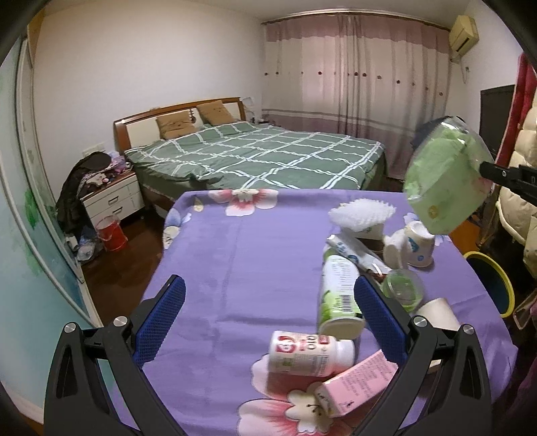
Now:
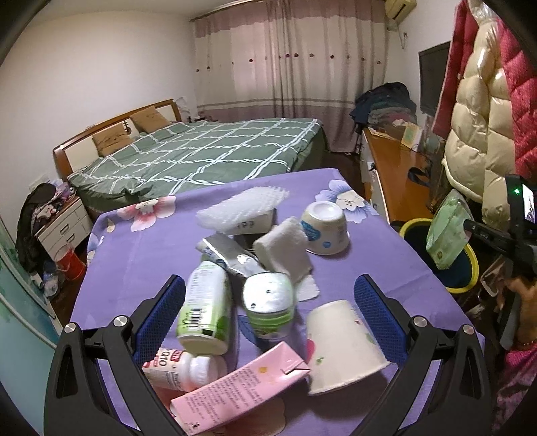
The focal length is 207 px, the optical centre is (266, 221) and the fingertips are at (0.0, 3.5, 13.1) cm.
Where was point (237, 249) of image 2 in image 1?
[361, 249]
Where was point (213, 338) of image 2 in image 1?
[363, 321]
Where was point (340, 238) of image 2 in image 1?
[429, 254]
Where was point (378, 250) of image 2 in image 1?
[452, 270]
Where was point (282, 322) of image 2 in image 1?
[410, 310]
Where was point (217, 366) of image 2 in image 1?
[354, 349]
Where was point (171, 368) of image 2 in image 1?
[321, 351]
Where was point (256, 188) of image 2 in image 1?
[366, 200]
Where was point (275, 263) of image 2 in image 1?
[400, 265]
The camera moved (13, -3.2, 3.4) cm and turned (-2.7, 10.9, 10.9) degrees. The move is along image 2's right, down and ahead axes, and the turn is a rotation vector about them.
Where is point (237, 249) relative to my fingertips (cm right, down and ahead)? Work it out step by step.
Same point in image 1: (361, 249)
Lens distortion: too large to triangulate
Depth by eye ≈ 26.7 cm
Right of the camera = (x - centre x) · depth / focal length = (237 - 266) · 26.7 / 207 = -3.7 cm
Down from the camera = (y - centre y) · depth / focal length = (249 - 221) · 26.7 / 207 = 3.6 cm
From the fingertips = (right, down, depth) - fingertips = (-3.7, 3.6, 26.7) - (0.0, 3.5, 13.1) = (-3.7, 0.1, 13.6) cm
Between the fingers? no
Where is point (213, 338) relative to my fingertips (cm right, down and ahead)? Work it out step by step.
Same point in image 1: (363, 321)
Lens distortion: too large to triangulate
Depth by eye ≈ 16.4 cm
Right of the camera ≈ -4.9 cm
Down from the camera ≈ 10.8 cm
From the fingertips = (right, down, depth) - fingertips = (-4.9, 10.8, 16.4) - (0.0, 3.5, 13.1) = (-4.9, 7.3, 3.3) cm
Between the fingers? no
